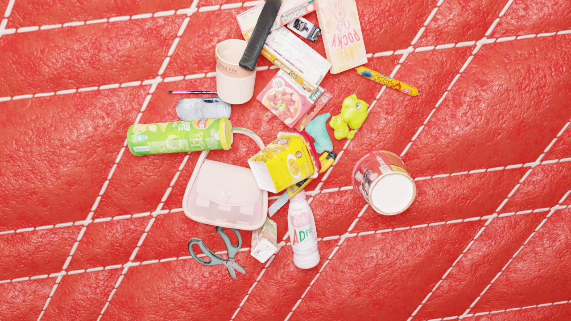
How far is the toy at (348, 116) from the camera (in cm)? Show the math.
Edges: (362, 100), (335, 138)
True size across the view ~ 10.6 cm
Size in pixels = sqrt((362 - 335)**2 + (138 - 100)**2) = 47 px
Focal length ~ 410 px
Depth = focal length * true size / size in pixels = 410 * 10.6 / 47 = 92.5 cm
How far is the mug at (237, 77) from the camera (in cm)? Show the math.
Edges: (234, 39), (237, 104)
True size across the view ~ 13.6 cm
Size in pixels = sqrt((237 - 234)**2 + (104 - 39)**2) = 65 px
Depth = focal length * true size / size in pixels = 410 * 13.6 / 65 = 85.8 cm
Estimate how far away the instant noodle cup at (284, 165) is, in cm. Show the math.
Edges: (252, 173), (314, 147)
True size across the view ~ 14.7 cm
Size in pixels = sqrt((314 - 252)**2 + (173 - 147)**2) = 67 px
Depth = focal length * true size / size in pixels = 410 * 14.7 / 67 = 90.0 cm
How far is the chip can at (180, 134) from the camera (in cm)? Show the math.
Edges: (127, 140), (232, 133)
True size across the view ~ 22.9 cm
Size in pixels = sqrt((232 - 127)**2 + (140 - 133)**2) = 105 px
Depth = focal length * true size / size in pixels = 410 * 22.9 / 105 = 89.4 cm
